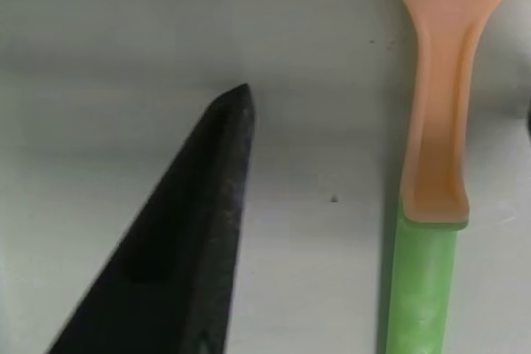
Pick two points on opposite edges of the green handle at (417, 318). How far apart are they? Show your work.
Actual size ≈ 1.5 cm
Edge pixels: (386, 313), (446, 324)
Size in the image = √((446 - 386)² + (324 - 313)²) = 61 px
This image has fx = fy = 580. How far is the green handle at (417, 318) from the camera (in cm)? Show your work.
Depth = focal length · actual size / size in the image = 580 · 1.5 / 61 = 14.3 cm
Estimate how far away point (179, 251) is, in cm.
8.6
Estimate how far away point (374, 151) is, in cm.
13.2
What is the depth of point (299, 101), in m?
0.126
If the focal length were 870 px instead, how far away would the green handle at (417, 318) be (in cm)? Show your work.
Depth = focal length · actual size / size in the image = 870 · 1.5 / 61 = 21.4 cm
